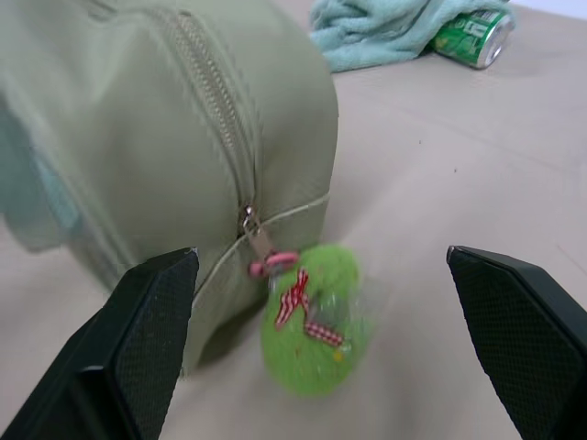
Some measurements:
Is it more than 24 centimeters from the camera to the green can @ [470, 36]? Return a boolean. true
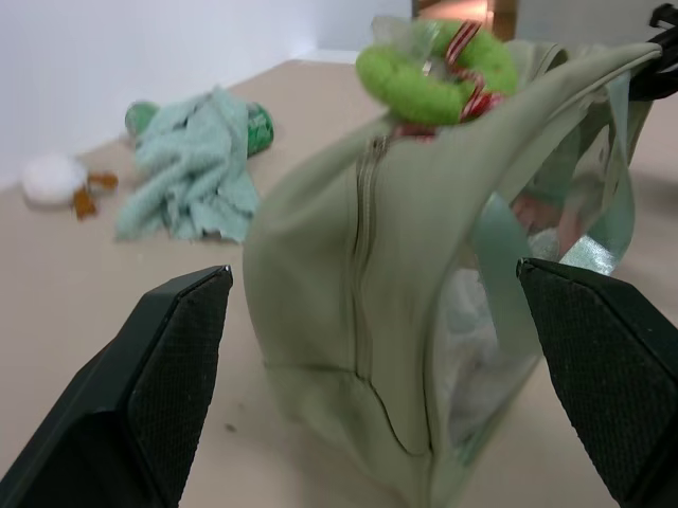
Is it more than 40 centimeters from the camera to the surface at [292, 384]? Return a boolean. false
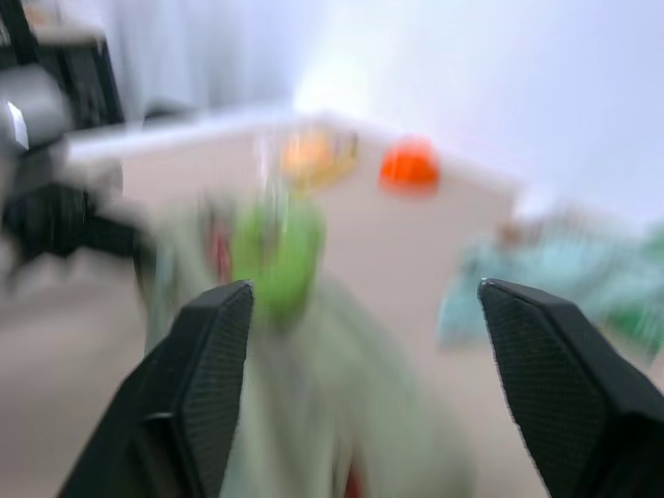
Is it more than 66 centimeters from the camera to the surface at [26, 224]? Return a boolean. false
